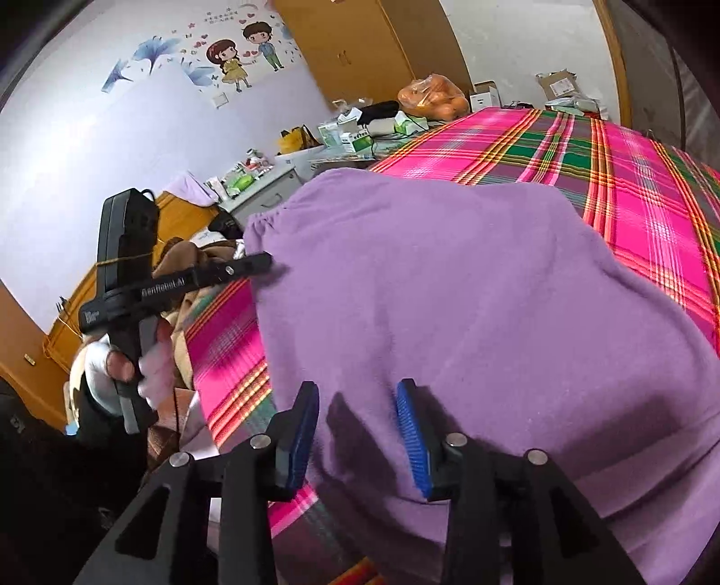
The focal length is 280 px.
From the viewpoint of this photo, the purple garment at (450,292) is 6.5 in away.
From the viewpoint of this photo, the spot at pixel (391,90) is 43.2 in away.
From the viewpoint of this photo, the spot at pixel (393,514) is 4.0 in away.
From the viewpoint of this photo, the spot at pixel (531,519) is 1.8 in away.
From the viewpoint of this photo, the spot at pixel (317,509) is 4.6 in away.
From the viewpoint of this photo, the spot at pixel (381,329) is 6.6 in away.
